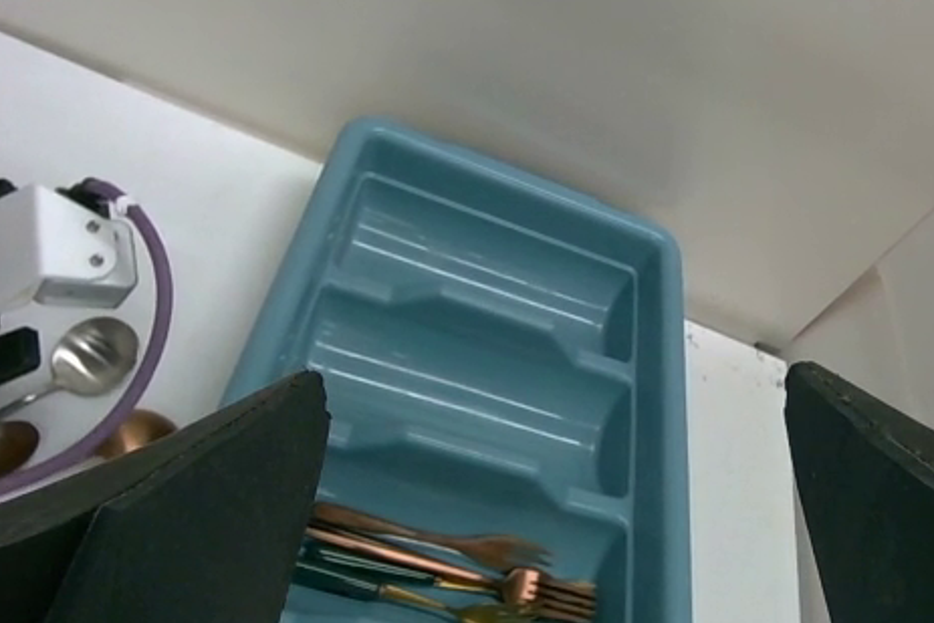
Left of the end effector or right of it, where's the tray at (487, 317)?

left

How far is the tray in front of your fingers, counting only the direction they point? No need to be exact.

11 in

